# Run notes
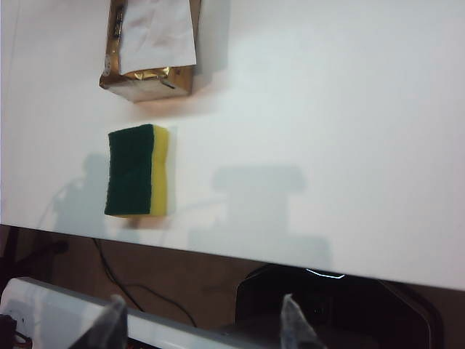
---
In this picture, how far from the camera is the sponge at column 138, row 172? 37.1 centimeters
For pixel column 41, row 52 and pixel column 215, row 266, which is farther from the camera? pixel column 215, row 266
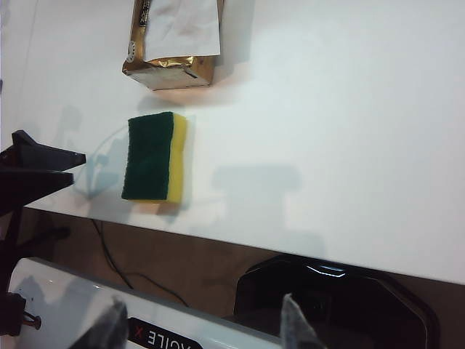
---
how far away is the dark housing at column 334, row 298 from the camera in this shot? 92.1 centimeters
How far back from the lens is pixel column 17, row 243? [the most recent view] 205.9 centimeters
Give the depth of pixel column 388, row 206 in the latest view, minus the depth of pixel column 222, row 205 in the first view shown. -6.7 centimeters
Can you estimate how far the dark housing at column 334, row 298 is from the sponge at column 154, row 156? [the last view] 74.7 centimeters
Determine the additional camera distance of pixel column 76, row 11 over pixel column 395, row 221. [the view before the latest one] 27.5 centimeters
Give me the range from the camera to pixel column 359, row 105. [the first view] 28.2 centimeters
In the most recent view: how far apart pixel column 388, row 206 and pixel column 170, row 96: 28.7 centimeters
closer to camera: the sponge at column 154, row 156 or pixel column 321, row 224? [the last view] pixel column 321, row 224
